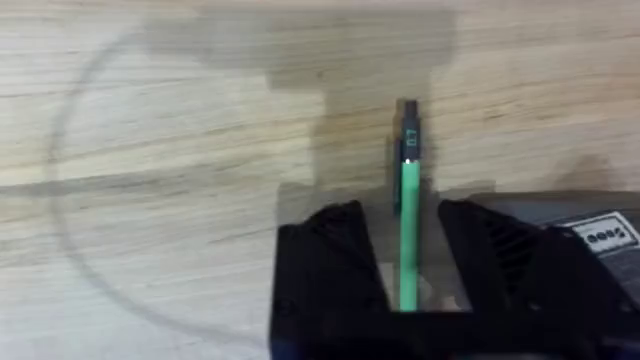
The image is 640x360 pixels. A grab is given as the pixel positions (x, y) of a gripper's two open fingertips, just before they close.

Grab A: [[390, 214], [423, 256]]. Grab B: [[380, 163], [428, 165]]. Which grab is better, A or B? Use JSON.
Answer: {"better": "B", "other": "slips"}

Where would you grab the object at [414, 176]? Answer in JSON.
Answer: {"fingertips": [[375, 238], [438, 221]]}

